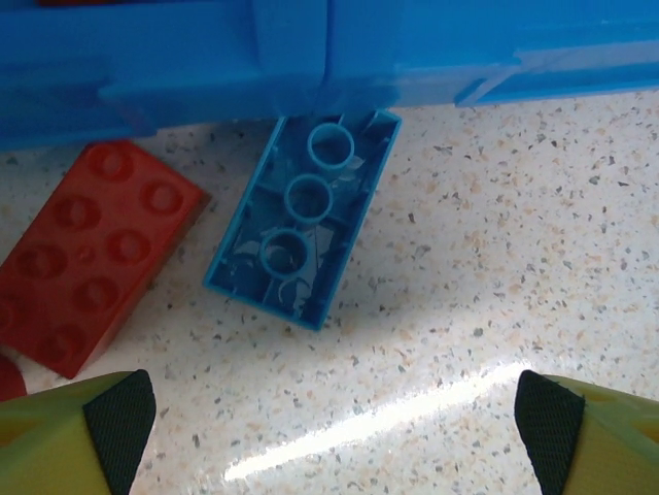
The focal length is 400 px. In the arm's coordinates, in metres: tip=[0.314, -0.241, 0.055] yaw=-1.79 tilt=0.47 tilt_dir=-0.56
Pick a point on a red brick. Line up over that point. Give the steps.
Red brick: at (88, 253)
Going straight down, the gripper lands at: (314, 344)
Error right in the image: about -0.063 m
Error up in the image: about 0.032 m
Image right, in the arm's axes = (cos(yaw), sin(yaw)) = (cos(-1.79), sin(-1.79)) = (-0.217, -0.976)
Image up, in the arm's axes = (-sin(yaw), cos(yaw)) = (0.976, -0.217)
Move = error right * image right + error up * image up = -0.063 * (-0.217, -0.976) + 0.032 * (0.976, -0.217) = (0.045, 0.055) m
New position = tip + move = (0.314, -0.241) + (0.045, 0.055) = (0.359, -0.186) m
Length of the move = sqrt(0.045^2 + 0.055^2) = 0.071 m
Already lined up (within 0.02 m)? 0.071 >= 0.02, so no
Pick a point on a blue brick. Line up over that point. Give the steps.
Blue brick: at (304, 222)
Going straight down, the gripper lands at: (314, 344)
Error right in the image: about -0.006 m
Error up in the image: about 0.041 m
Image right, in the arm's axes = (cos(yaw), sin(yaw)) = (cos(-1.79), sin(-1.79)) = (-0.217, -0.976)
Image up, in the arm's axes = (-sin(yaw), cos(yaw)) = (0.976, -0.217)
Move = error right * image right + error up * image up = -0.006 * (-0.217, -0.976) + 0.041 * (0.976, -0.217) = (0.041, -0.003) m
New position = tip + move = (0.314, -0.241) + (0.041, -0.003) = (0.355, -0.244) m
Length of the move = sqrt(0.041^2 + (-0.003)^2) = 0.041 m
Already lined up (within 0.02 m)? 0.041 >= 0.02, so no
